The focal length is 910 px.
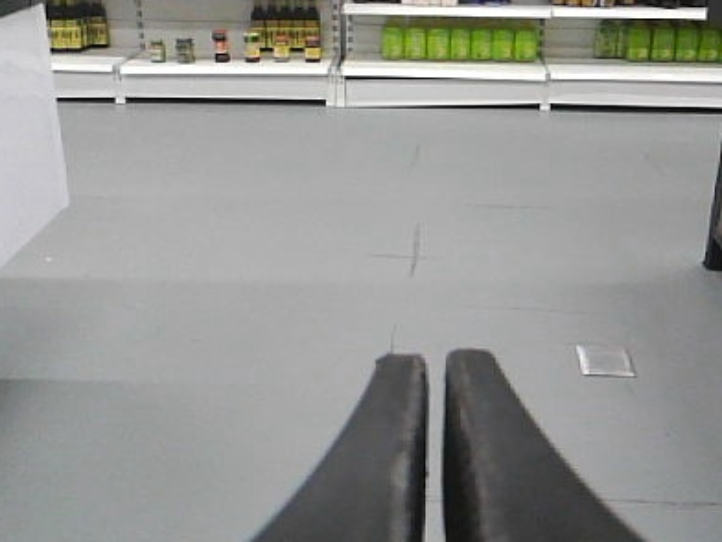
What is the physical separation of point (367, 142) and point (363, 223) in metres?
0.811

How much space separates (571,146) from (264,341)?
1.751 meters

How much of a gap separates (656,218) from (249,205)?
1.243 metres

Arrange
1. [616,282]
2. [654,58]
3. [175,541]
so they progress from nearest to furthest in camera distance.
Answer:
1. [175,541]
2. [616,282]
3. [654,58]

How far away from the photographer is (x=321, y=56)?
3.944m

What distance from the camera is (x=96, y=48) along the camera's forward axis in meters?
4.155

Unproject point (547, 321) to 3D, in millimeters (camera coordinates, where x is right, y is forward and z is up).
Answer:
(437, 2131, -120)

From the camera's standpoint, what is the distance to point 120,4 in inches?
162.00

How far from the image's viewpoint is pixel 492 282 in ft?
7.603

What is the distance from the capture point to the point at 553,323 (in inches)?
83.53

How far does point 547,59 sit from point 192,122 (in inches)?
61.58

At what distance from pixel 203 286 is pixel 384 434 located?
2269 mm

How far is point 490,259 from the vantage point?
245.7 cm

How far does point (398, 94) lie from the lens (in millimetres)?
3840

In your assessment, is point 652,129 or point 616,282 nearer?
point 616,282

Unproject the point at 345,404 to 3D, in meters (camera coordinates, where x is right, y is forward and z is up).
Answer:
(-0.030, 1.835, -0.262)

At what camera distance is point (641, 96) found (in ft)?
12.297

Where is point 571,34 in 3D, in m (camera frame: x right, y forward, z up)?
(0.936, 3.941, 1.056)

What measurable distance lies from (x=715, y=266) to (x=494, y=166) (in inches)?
38.75

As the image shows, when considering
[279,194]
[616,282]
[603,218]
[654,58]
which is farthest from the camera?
[654,58]

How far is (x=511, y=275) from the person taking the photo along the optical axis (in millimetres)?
2360

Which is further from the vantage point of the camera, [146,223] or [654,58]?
[654,58]
